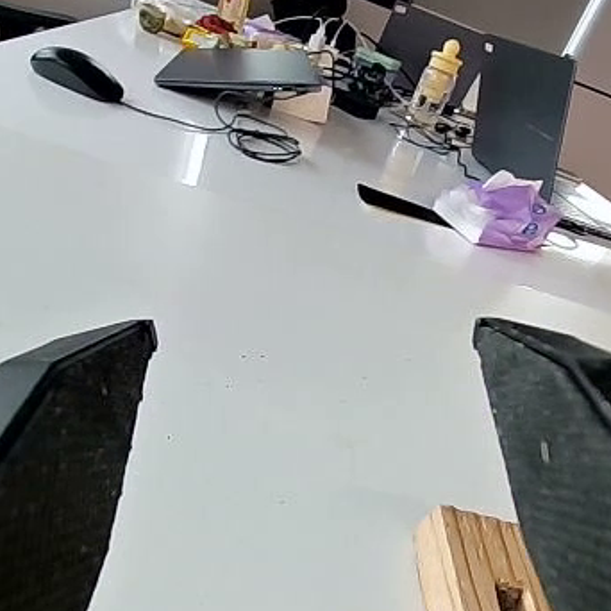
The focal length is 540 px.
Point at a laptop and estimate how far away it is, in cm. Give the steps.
Location: (272, 65)
Endpoints: (161, 70), (317, 70)
Span in the image = 317 − 161 = 156 px
Actual span ≈ 23.7 cm
Depth = focal length × actual span ÷ span in the image = 540 × 23.7 ÷ 156 = 82.0 cm
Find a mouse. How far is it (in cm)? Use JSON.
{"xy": [65, 66], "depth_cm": 60.7}
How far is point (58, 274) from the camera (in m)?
0.319
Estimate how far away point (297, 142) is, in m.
0.705
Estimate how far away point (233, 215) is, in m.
0.476
